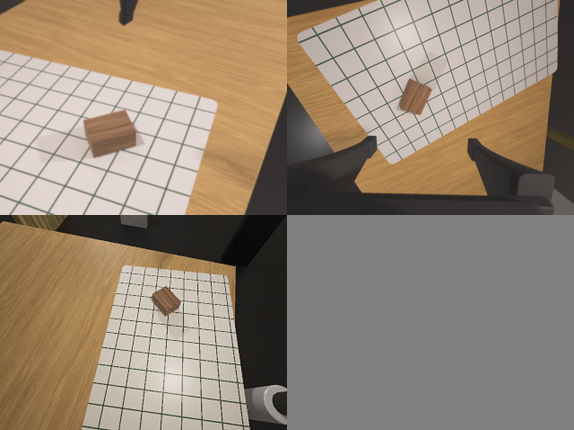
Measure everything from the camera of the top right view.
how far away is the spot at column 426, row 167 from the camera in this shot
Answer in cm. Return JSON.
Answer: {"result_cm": 56.0}
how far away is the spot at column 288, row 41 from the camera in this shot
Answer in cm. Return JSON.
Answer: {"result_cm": 32.0}
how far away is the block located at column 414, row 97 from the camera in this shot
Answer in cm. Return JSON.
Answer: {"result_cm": 40.9}
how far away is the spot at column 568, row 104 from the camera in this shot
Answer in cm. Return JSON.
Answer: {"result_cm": 189.0}
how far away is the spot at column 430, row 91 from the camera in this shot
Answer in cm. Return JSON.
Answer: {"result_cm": 41.8}
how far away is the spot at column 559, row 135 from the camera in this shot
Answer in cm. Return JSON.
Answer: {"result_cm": 130.7}
